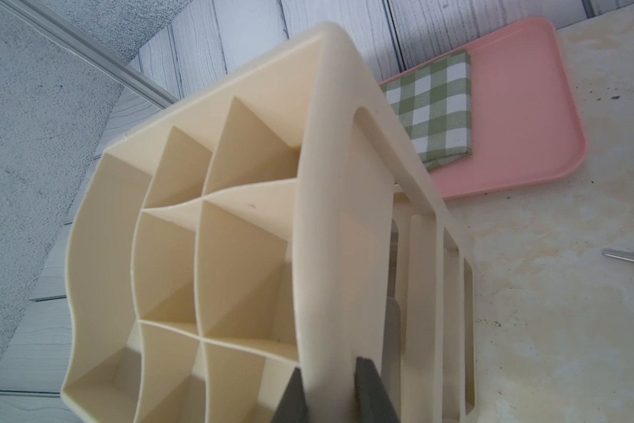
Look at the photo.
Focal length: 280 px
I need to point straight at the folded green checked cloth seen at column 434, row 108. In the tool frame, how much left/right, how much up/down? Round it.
Right by 0.13 m, up by 0.03 m.
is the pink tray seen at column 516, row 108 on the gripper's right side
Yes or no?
Yes.
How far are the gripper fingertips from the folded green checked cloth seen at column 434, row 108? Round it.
0.36 m.
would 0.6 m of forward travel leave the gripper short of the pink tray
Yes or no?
No.
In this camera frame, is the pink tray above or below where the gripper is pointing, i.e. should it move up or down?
Up.
